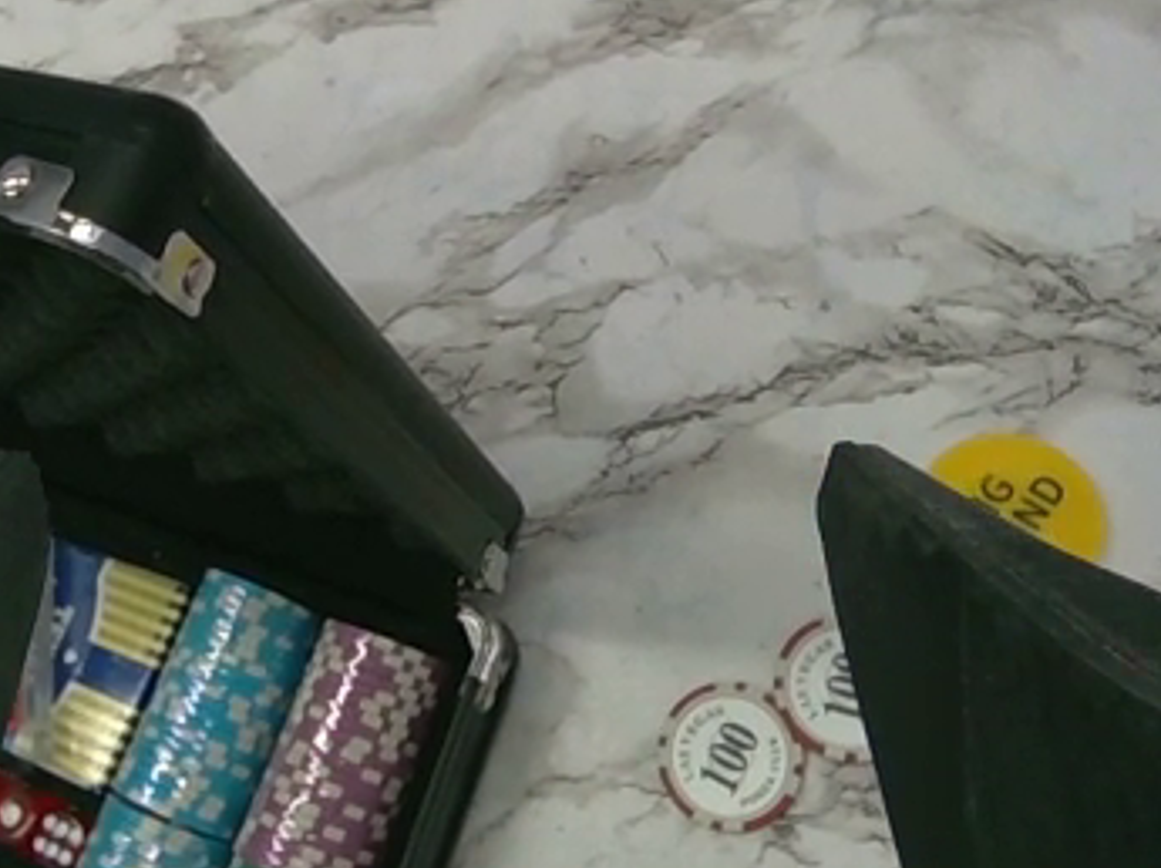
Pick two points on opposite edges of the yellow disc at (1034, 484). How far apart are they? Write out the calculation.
Actual span: about 4.5 cm
Endpoints: (959, 442), (1108, 526)
Span in pixels = sqrt((1108 - 959)^2 + (526 - 442)^2) = 171 px
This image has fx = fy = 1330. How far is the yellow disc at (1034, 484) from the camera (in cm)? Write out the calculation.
Depth = focal length * actual span / span in pixels = 1330 * 4.5 / 171 = 35.0 cm
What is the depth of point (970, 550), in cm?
10.7
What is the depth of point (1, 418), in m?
0.439
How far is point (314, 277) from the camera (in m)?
0.246
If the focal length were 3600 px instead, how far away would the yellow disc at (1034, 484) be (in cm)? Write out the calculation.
Depth = focal length * actual span / span in pixels = 3600 * 4.5 / 171 = 94.7 cm
